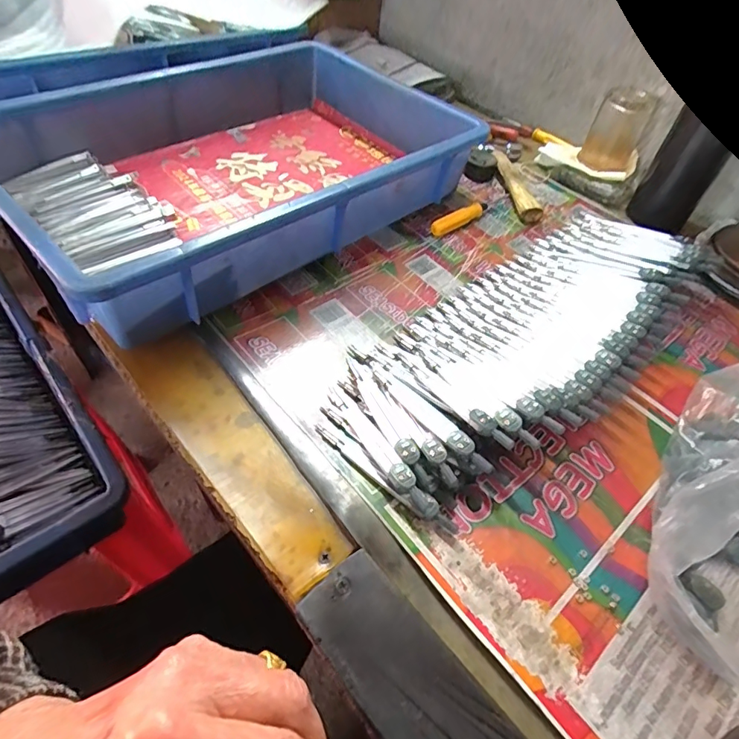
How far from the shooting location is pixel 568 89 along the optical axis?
60.5 cm

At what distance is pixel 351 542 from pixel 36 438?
34.2 cm

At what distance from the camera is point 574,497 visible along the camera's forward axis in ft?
1.041

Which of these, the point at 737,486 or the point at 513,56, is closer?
the point at 737,486

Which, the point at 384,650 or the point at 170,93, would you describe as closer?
the point at 384,650

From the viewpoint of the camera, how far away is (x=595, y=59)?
57.2 centimetres

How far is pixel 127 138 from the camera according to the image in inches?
19.04

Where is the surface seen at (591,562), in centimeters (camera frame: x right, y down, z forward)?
(13.6, 11.8, 29.0)

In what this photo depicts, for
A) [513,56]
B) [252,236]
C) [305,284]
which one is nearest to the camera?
[252,236]

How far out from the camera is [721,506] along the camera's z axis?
0.887 feet

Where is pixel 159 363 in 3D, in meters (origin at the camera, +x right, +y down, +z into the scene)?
(-0.158, -0.005, 0.356)

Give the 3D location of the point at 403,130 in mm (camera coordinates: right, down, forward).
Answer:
(41, -288, 570)

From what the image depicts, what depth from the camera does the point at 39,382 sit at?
1.611 feet

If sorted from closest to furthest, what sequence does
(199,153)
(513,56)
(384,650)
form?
(384,650)
(199,153)
(513,56)

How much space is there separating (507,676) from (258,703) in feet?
0.461

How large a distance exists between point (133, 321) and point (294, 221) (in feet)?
0.457

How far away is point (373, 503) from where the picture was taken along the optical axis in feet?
0.977

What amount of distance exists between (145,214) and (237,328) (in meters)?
0.143

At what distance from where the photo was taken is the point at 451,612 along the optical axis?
263 millimetres

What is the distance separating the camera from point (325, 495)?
29.7 centimetres

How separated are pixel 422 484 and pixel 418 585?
5.7cm

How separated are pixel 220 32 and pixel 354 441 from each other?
0.562m

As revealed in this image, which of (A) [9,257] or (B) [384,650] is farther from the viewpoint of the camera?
(A) [9,257]
